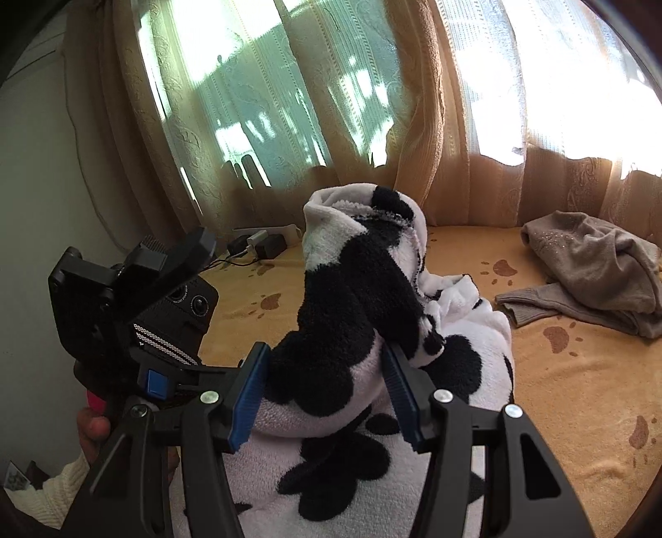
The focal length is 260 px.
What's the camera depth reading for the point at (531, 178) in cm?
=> ~31.8 centimeters
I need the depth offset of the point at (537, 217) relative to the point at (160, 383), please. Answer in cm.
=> ~24.2 centimeters
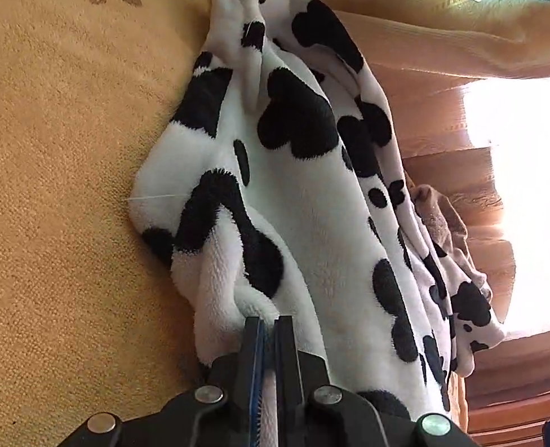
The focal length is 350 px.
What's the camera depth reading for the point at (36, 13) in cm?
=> ~11.7 centimeters
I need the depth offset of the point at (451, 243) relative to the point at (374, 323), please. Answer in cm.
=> ~33.4 centimeters
